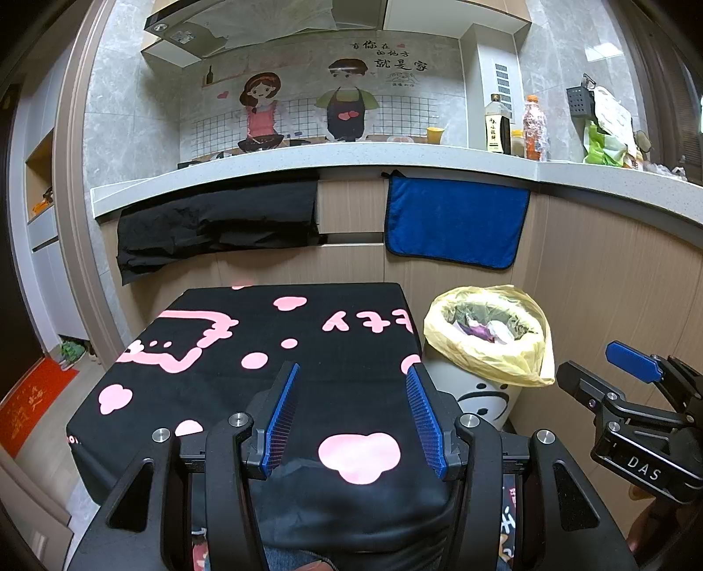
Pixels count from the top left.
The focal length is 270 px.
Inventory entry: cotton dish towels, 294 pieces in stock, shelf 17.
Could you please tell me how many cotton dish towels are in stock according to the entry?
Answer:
The entry lists 294 pieces of cotton dish towels in stock.
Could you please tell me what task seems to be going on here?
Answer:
Possibly handling a cloth or tidying a kitchen
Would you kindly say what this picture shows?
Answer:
The picture shows a kitchen seen from behind a pair of black gripper jaws with blue pads, with a black and pink cloth in front of them and a lined trash bin nearby.
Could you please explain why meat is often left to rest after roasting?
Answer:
Resting lets the juices settle back through the meat, so less is lost when it is sliced.
distance from the black pink-patterned table cloth at (264, 352) to the surface at (211, 331)? Roughly is fine.
Answer:
roughly 146 mm
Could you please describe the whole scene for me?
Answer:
This is a wide-angle view of a kitchen with light wood cabinets, a pale countertop and cartoon figures on the wall behind it. A black cloth with pink shapes covers a surface in the middle, and a bin with a yellow liner stands to its right. Black gripper jaws with blue pads reach in from the bottom, and part of another similar device is visible on the right.
Determine whether the black pink-patterned table cloth at (264, 352) is positioned at a distance of less than 600 mm from the camera.
Answer:
Yes.
